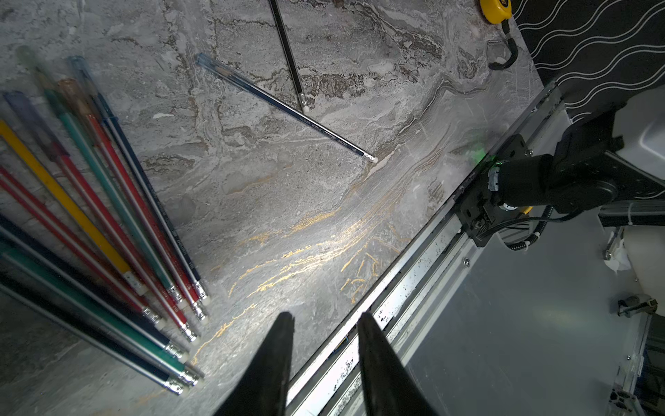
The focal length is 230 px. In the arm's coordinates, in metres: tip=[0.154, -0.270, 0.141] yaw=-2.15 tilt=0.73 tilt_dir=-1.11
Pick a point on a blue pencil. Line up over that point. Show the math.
Blue pencil: pixel (284, 107)
Where the gripper would land: (268, 276)
Offset right in the image ≈ 0.010 m
Offset up in the image ≈ 0.152 m
Image right, in the arm's axes = (cos(yaw), sin(yaw)) = (cos(-2.15), sin(-2.15)) = (-0.547, -0.837)
Image up, in the arm's axes = (-sin(yaw), cos(yaw)) = (0.837, -0.547)
Move = offset right * image right + offset up * image up = 0.010 * (-0.547, -0.837) + 0.152 * (0.837, -0.547) = (0.122, -0.092) m
New position = tip + move = (0.154, -0.270) + (0.122, -0.092) = (0.276, -0.362) m
Length of the move = sqrt(0.122^2 + (-0.092)^2) = 0.153 m
Lined up before the move (within 0.02 m)? 0.153 >= 0.02, so no
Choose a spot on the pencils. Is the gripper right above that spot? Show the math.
Pencils: pixel (107, 216)
Where the gripper would land: (268, 276)
Offset right in the image ≈ -0.117 m
Offset up in the image ≈ 0.048 m
Image right, in the arm's axes = (cos(yaw), sin(yaw)) = (cos(-2.15), sin(-2.15)) = (-0.547, -0.837)
Image up, in the arm's axes = (-sin(yaw), cos(yaw)) = (0.837, -0.547)
Move = offset right * image right + offset up * image up = -0.117 * (-0.547, -0.837) + 0.048 * (0.837, -0.547) = (0.104, 0.072) m
New position = tip + move = (0.154, -0.270) + (0.104, 0.072) = (0.258, -0.198) m
Length of the move = sqrt(0.104^2 + 0.072^2) = 0.126 m
Lined up (within 0.02 m)? 0.126 >= 0.02, so no
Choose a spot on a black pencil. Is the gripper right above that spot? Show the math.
Black pencil: pixel (287, 54)
Where the gripper would land: (268, 276)
Offset right in the image ≈ 0.011 m
Offset up in the image ≈ 0.206 m
Image right, in the arm's axes = (cos(yaw), sin(yaw)) = (cos(-2.15), sin(-2.15)) = (-0.547, -0.837)
Image up, in the arm's axes = (-sin(yaw), cos(yaw)) = (0.837, -0.547)
Move = offset right * image right + offset up * image up = 0.011 * (-0.547, -0.837) + 0.206 * (0.837, -0.547) = (0.166, -0.122) m
New position = tip + move = (0.154, -0.270) + (0.166, -0.122) = (0.320, -0.392) m
Length of the move = sqrt(0.166^2 + (-0.122)^2) = 0.206 m
Lined up (within 0.02 m)? 0.206 >= 0.02, so no
